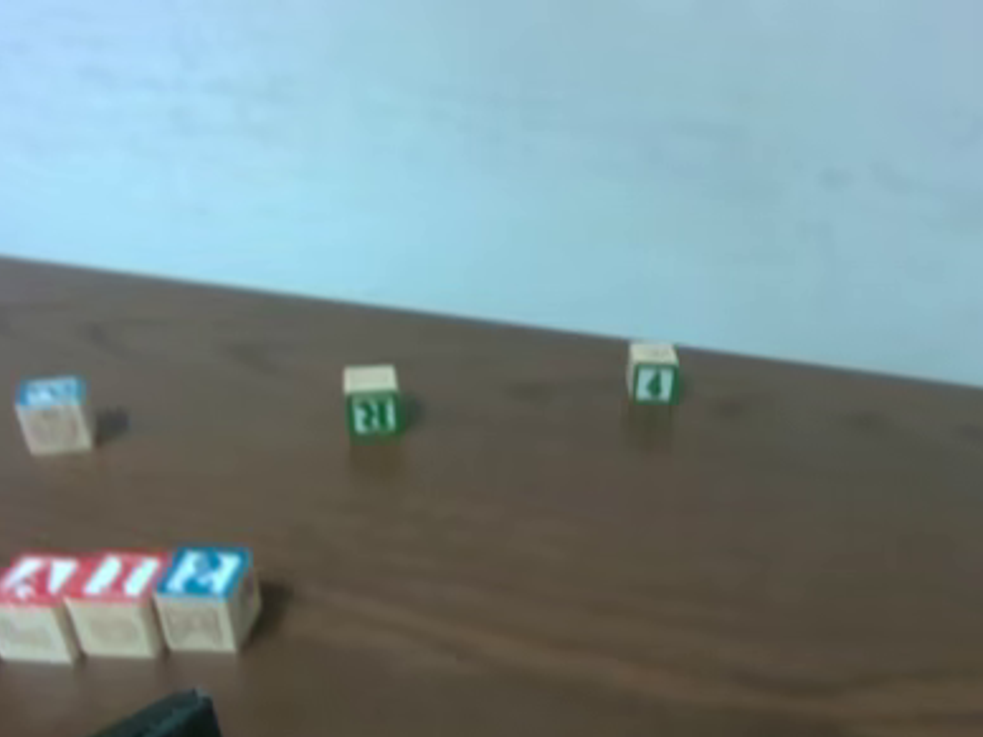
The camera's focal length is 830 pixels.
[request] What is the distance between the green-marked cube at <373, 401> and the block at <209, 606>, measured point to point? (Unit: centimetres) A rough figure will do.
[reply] 18 cm
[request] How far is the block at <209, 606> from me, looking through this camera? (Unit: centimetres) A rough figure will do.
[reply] 32 cm
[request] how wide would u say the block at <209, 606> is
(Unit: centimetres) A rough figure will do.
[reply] 4 cm
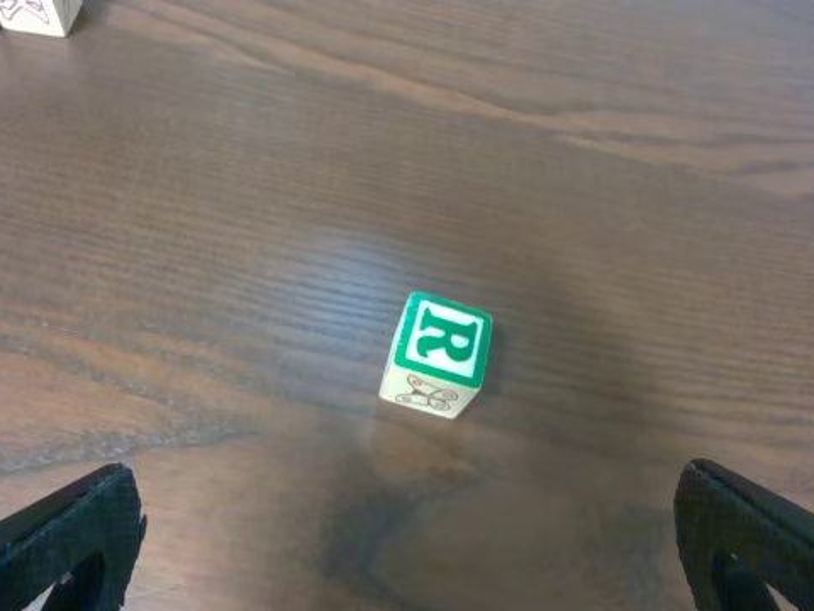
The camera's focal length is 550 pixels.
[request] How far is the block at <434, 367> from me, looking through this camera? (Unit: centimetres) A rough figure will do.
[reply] 18 cm
